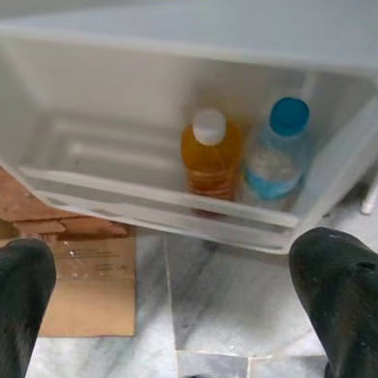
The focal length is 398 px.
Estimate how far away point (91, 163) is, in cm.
53.2
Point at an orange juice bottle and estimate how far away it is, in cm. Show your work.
Position in the image: (210, 155)
Edges: (181, 154), (241, 154)
Apparent span = 241 - 181 = 60 px
True span ≈ 6.4 cm
Depth = focal length × true span / apparent span = 398 × 6.4 / 60 = 42.5 cm
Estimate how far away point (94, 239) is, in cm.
81.9
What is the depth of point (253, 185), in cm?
43.7
